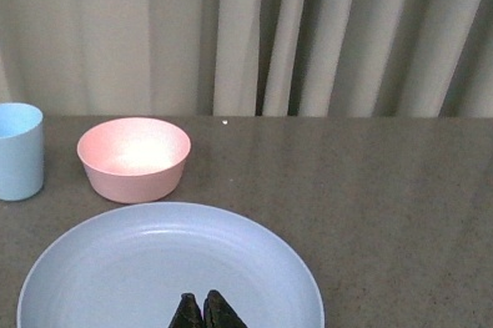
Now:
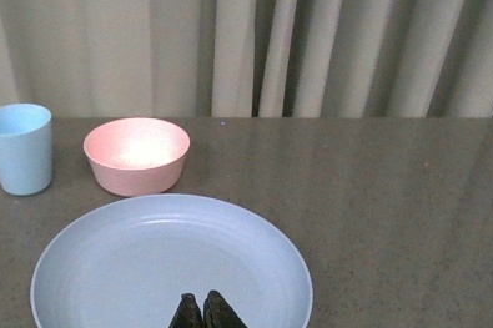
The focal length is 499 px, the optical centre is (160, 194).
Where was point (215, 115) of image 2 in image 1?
[217, 113]
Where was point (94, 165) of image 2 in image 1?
[88, 169]
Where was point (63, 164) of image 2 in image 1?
[55, 166]
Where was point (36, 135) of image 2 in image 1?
[27, 137]
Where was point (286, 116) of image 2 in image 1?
[291, 115]
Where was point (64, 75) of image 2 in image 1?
[58, 71]
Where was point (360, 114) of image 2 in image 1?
[369, 113]
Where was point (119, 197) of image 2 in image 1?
[114, 205]
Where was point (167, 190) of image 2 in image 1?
[166, 196]
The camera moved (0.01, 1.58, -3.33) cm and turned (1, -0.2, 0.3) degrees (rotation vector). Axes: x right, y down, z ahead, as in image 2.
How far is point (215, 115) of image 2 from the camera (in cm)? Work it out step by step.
In image 1: (217, 113)
Lens distortion: small
With the camera's turn undone = (217, 113) rotated by (-1, 0.2, -0.3) degrees = (218, 122)
Shift in y = 122 - 115 = 7 px, too small to triangulate
Depth ≈ 73.4 cm
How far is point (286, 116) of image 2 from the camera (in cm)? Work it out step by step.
In image 1: (291, 115)
Lens distortion: small
With the camera's turn undone = (291, 115) rotated by (-1, 0.2, -0.3) degrees = (292, 123)
Shift in y = 123 - 116 = 7 px, too small to triangulate
Depth ≈ 74.0 cm
